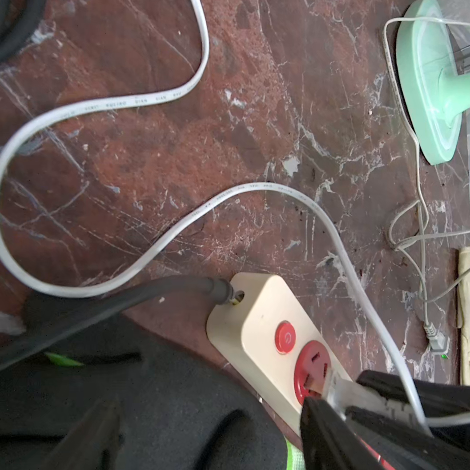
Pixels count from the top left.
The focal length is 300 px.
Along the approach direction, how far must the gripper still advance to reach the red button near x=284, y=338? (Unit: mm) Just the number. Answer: 63
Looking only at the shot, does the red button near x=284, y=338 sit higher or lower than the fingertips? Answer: higher
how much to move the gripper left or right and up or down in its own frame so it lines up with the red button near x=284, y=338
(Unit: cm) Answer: right by 4.1, down by 2.9
